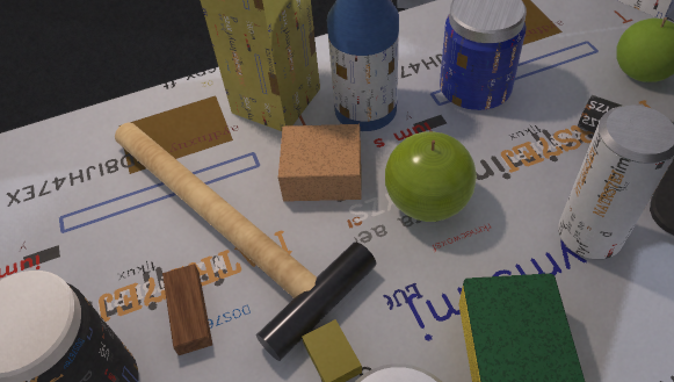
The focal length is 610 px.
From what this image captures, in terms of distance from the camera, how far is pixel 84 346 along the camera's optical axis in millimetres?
383

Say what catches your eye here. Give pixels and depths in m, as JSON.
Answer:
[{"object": "sponge", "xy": [522, 357], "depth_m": 0.427}, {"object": "hammer", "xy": [258, 247], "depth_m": 0.511}, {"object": "box", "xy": [320, 163], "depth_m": 0.545}]

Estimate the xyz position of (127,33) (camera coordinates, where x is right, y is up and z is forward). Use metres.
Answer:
(-0.679, 0.511, 1.968)

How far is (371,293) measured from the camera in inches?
19.98

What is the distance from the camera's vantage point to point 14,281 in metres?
0.389

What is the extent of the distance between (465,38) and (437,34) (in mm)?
143

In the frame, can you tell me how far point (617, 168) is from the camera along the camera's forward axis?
1.386ft

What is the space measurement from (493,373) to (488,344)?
0.021 meters

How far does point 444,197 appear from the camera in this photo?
49.7 centimetres

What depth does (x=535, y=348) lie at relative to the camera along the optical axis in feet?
1.411

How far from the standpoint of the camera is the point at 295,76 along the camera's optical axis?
59.0cm

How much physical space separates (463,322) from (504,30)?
0.838ft

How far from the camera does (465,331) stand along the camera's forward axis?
0.470 meters

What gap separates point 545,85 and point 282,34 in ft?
0.932

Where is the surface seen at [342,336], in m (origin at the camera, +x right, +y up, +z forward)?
(0.004, -0.110, 0.470)
